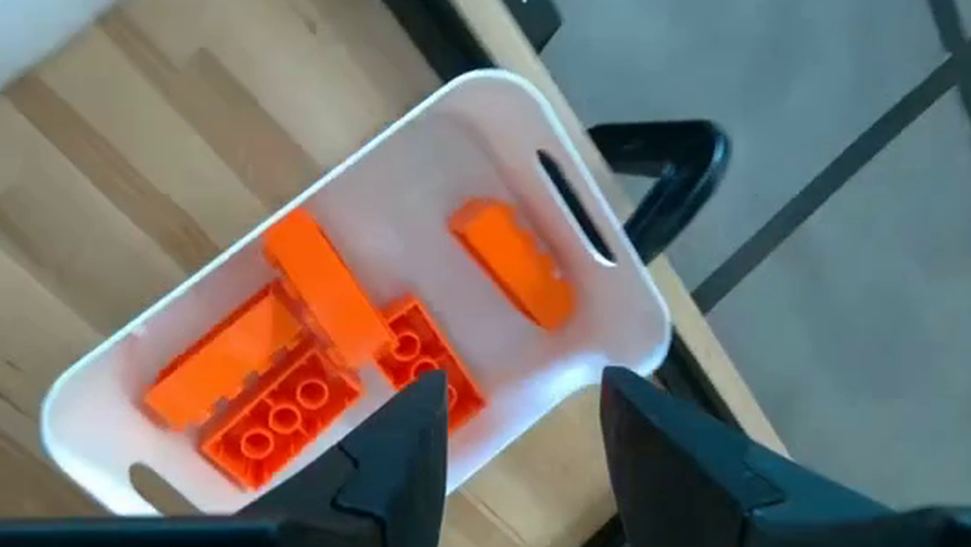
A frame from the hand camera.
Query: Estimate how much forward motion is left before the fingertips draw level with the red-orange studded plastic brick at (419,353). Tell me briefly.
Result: 6.0in more.
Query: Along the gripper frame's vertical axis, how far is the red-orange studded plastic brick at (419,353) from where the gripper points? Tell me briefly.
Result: It's 2.7in down.
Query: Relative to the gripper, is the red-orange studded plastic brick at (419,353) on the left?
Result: Yes
